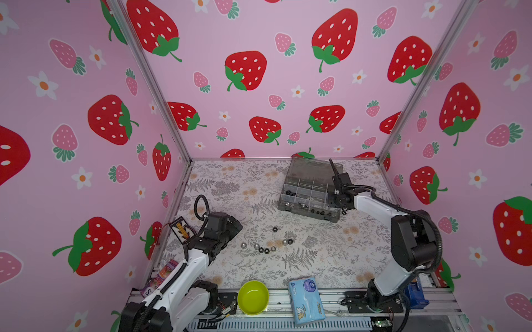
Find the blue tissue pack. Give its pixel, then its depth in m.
(306, 301), 0.702 m
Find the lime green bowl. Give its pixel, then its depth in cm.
(253, 296), 76.0 cm
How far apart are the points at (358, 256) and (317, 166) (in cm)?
53.9
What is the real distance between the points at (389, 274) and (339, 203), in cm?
29.3
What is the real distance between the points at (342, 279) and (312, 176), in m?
0.548
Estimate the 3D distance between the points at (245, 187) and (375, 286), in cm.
72.5
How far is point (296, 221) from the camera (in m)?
0.973
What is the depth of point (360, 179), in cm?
114.6
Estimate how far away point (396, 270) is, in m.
0.554
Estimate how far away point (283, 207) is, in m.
0.992
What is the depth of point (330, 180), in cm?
114.2
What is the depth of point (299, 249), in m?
0.888
